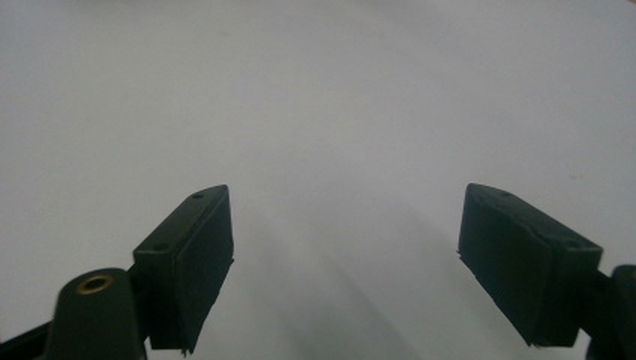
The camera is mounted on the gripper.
(1) whether pixel (x=500, y=225) is farther from the viewer than pixel (x=230, y=152)
Write 1 for yes and 0 for no.
Solution: 0
(2) Tell me the distance from the viewpoint to pixel (x=480, y=32). Give it in centimeters.
Solution: 26.4 cm
(3) In this photo, does pixel (x=29, y=128) lie less than 7.4 cm from the point the shot was taken from? Write 1 for yes and 0 for no.
Solution: 0
(4) From this vantage point, how far off is pixel (x=174, y=134), in centimeters?
Solution: 18.2 cm
(5) I'd like the distance from the camera to pixel (x=380, y=119). Give it in centimeters.
Solution: 19.8 cm
(6) Estimate the distance from the camera to pixel (x=533, y=297). Give it in centimeters.
Solution: 6.6 cm
(7) Give me the direct distance from pixel (x=380, y=119) to pixel (x=174, y=134). Give it in centimeters.
Solution: 12.0 cm
(8) How much is the distance from pixel (x=480, y=32) to pixel (x=500, y=225), in centimeters?
Solution: 24.6 cm
